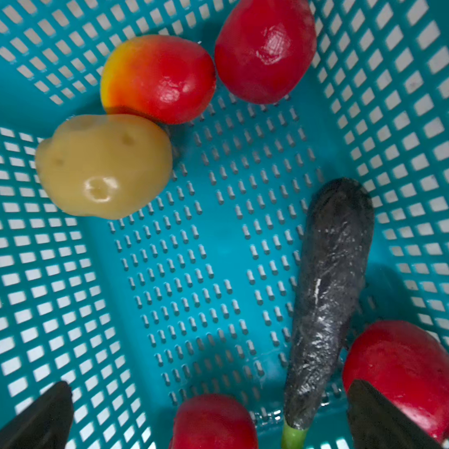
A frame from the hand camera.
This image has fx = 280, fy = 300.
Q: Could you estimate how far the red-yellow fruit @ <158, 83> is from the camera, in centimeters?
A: 17.3 centimeters
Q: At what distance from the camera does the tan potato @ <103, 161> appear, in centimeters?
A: 17.2 centimeters
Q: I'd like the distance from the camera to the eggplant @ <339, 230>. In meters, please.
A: 0.164 meters
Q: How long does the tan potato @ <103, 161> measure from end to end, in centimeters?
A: 9.0 centimeters
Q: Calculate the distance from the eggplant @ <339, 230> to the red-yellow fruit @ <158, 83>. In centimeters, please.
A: 13.9 centimeters
